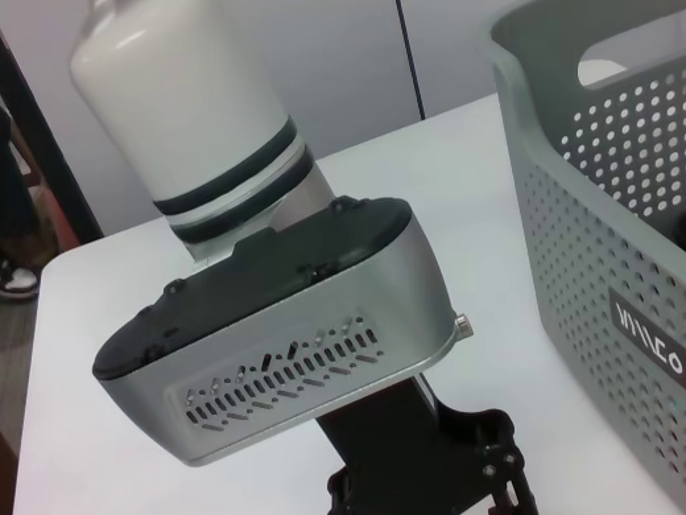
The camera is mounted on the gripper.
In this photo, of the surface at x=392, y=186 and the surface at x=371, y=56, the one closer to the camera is the surface at x=392, y=186.
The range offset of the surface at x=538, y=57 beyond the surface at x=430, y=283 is 0.20 metres.
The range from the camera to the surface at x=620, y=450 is 0.41 metres.
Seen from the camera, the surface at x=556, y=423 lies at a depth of 0.44 metres.
